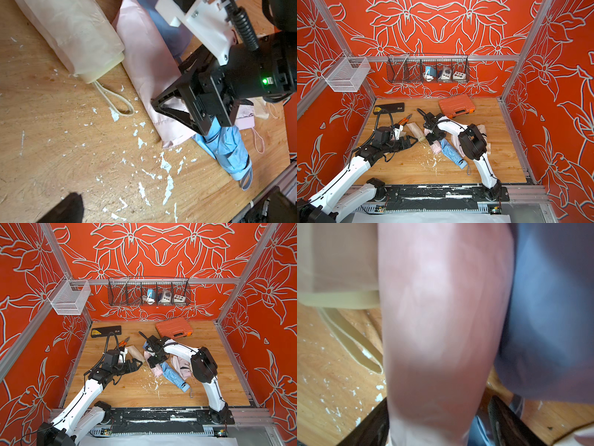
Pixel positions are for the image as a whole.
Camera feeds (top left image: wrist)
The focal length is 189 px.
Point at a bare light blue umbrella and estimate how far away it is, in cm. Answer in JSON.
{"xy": [226, 147], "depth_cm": 32.0}
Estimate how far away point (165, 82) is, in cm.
24.6
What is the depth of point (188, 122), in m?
0.217
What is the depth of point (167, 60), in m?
0.245
